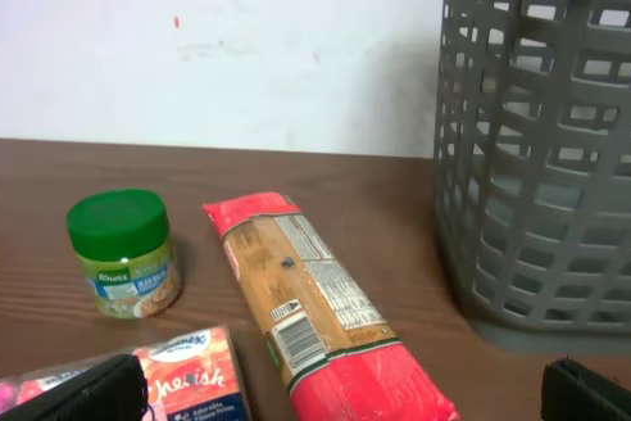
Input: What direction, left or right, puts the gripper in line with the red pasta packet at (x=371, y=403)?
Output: right
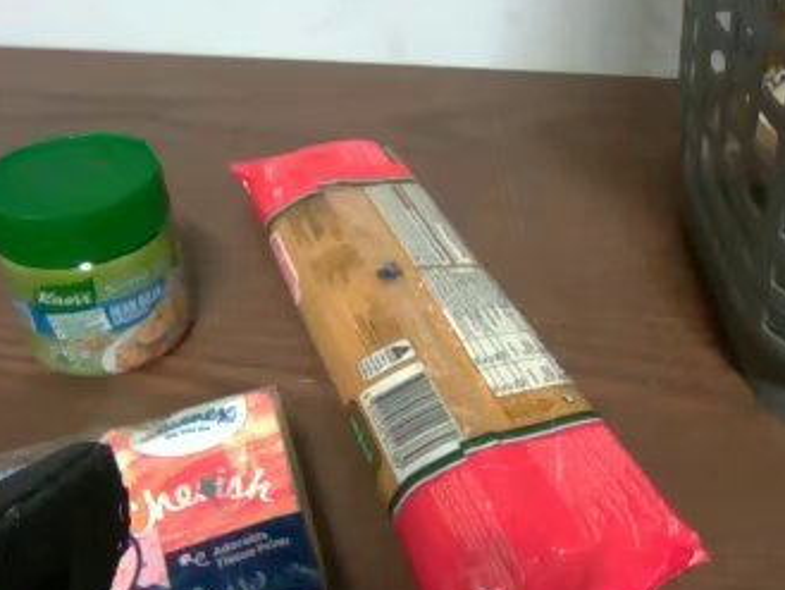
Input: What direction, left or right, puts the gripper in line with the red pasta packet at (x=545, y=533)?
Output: right
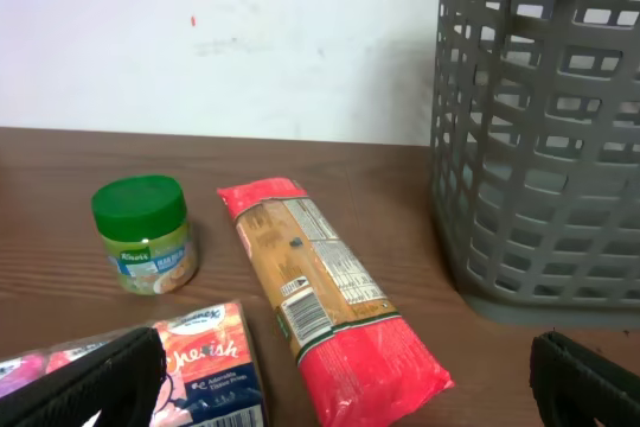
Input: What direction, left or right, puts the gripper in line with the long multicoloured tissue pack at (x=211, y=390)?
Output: left
